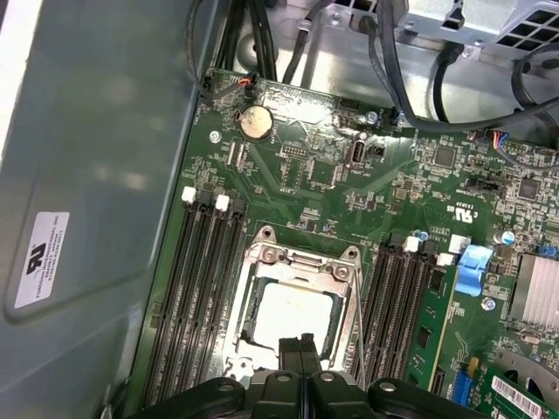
[request] Depth of the silvery cpu cover at x=301, y=263 from the viewer? Answer in cm. Round it.
[reply] 21 cm
[request] Estimate the distance that separates the point at x=428, y=126 and the silvery cpu cover at x=301, y=263. Answer in cm. Round it.
[reply] 11 cm
[request] What's the range from the camera to the point at x=452, y=376? Answer in cm. Round it.
[reply] 22 cm
[request] Compare the depth of the point at x=167, y=175 and the point at x=77, y=191. Which is farther?
[reply] the point at x=167, y=175
[request] How far is the point at x=333, y=125 from the point at x=485, y=299? Answer in cm. Round it.
[reply] 15 cm
[request] Is distance camera to the point at x=485, y=299 smaller than 10 cm? Answer yes or no.
[reply] no
[request] Find the distance between the point at x=320, y=358 and the camera. Answer in cm. Round it.
[reply] 21 cm
[request] Depth reading at the point at x=428, y=126? Answer in cm. Round it.
[reply] 21 cm
